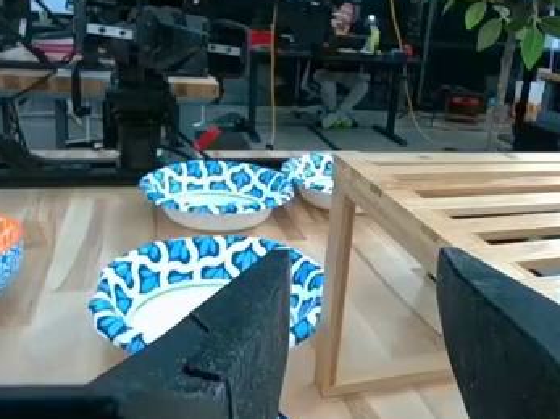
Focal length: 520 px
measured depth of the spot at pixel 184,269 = 480 mm.
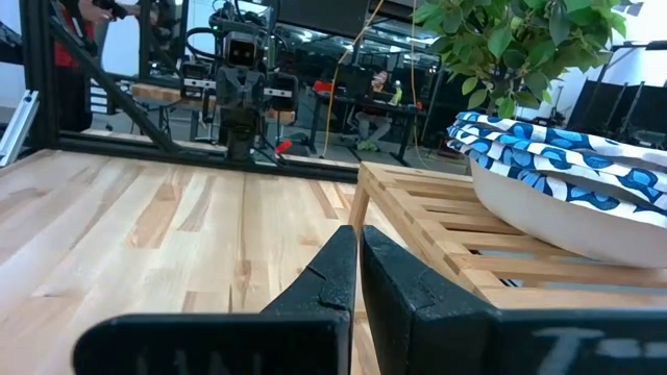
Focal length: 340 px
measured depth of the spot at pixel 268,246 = 468 mm.
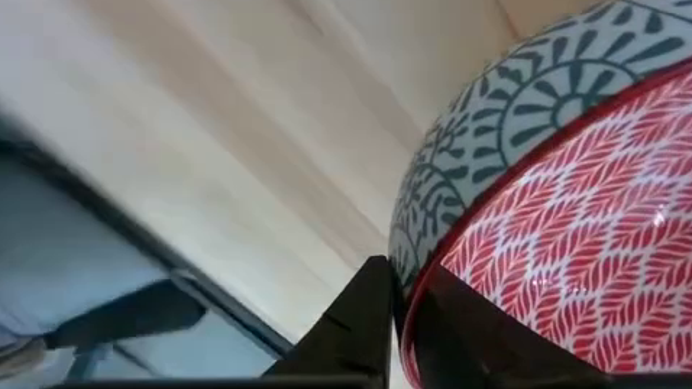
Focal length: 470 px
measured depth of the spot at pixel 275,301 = 259 mm.
